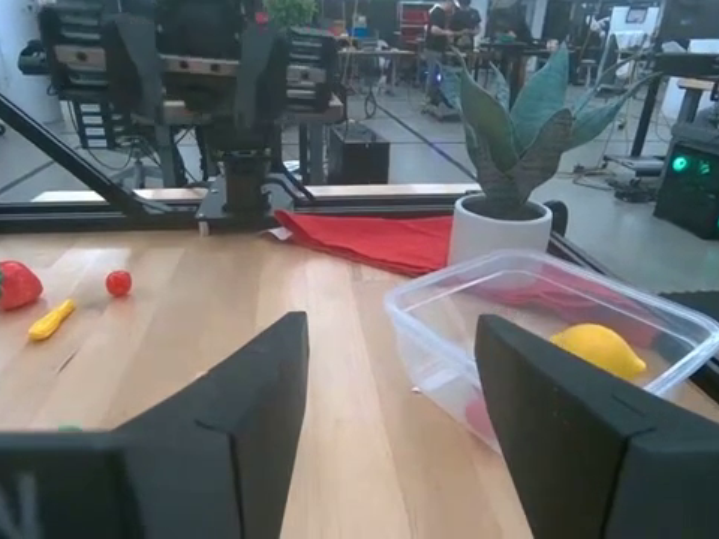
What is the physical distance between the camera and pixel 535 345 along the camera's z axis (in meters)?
0.089

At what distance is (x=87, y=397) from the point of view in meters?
0.342

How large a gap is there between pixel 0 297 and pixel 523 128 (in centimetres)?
52.0

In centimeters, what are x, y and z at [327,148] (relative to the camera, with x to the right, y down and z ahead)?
(-16.4, -61.1, 244.4)

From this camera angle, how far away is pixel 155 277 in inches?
20.11

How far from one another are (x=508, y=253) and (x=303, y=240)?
263 mm

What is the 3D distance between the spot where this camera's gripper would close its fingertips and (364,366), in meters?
0.284

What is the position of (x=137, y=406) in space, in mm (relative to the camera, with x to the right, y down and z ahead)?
(-157, 96, 336)

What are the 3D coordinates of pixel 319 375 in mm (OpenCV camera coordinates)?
(-31, 81, 376)

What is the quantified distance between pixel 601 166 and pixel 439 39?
211.0cm

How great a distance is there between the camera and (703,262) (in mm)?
2555

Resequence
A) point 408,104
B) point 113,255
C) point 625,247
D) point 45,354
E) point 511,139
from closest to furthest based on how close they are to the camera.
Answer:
point 45,354
point 511,139
point 113,255
point 625,247
point 408,104

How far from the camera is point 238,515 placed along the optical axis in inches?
2.48

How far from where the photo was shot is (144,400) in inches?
13.49

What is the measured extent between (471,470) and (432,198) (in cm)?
48.2

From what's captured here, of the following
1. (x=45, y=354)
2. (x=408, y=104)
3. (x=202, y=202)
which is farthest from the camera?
(x=408, y=104)

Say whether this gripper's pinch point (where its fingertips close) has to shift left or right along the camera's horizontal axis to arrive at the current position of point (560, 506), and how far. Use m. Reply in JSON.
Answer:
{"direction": "right", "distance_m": 0.024}

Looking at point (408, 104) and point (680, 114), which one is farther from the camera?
point (408, 104)

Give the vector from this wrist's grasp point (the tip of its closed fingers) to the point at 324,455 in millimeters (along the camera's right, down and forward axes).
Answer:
(-29, 100, 195)

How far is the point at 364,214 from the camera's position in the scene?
0.669m

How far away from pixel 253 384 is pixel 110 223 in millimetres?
638

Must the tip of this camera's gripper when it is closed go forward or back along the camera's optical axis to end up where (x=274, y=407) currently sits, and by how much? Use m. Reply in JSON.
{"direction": "back", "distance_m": 0.032}

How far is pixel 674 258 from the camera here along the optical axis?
261.1 centimetres

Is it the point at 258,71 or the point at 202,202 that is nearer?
the point at 258,71

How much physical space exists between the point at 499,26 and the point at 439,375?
5208 mm

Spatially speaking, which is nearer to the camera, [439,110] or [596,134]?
[596,134]

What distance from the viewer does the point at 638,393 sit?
2.82 inches
